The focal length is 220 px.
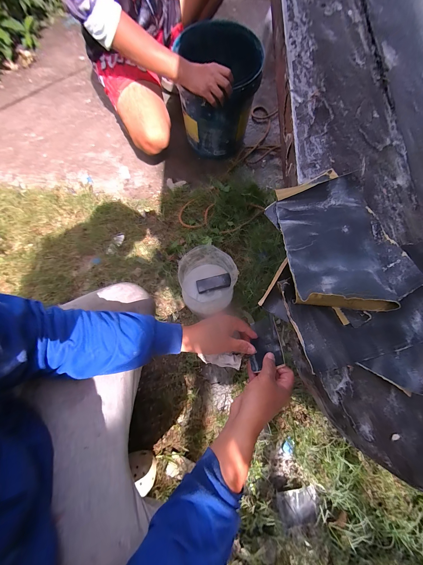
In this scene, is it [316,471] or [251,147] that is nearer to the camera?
[316,471]

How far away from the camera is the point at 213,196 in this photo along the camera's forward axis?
0.904 metres

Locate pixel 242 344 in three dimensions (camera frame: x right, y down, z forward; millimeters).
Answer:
(59, 116, 421)

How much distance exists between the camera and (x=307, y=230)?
17.5 centimetres

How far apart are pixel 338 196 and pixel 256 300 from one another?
0.567 m

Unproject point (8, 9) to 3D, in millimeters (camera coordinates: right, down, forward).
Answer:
(-1205, -1622, 1328)

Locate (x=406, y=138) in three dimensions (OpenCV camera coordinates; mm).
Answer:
(179, -132, 205)

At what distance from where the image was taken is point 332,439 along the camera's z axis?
0.625 metres

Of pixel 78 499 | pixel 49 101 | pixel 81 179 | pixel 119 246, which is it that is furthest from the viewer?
pixel 49 101

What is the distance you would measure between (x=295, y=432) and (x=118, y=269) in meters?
0.793

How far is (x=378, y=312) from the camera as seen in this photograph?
0.527ft

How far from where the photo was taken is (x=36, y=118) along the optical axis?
1.141m

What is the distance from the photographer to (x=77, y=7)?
22.21 inches

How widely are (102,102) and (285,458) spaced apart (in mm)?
1714

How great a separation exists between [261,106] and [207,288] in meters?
0.982

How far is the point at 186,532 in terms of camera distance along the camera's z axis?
24.6 centimetres

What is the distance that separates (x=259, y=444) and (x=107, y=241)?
0.865 meters

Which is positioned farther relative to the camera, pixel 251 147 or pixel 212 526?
pixel 251 147

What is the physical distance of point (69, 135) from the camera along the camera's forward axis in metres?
1.091

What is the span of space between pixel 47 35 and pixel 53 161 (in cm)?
103.3

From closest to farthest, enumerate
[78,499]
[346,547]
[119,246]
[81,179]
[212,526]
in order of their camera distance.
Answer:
[212,526] → [78,499] → [346,547] → [119,246] → [81,179]

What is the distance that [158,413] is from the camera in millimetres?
685
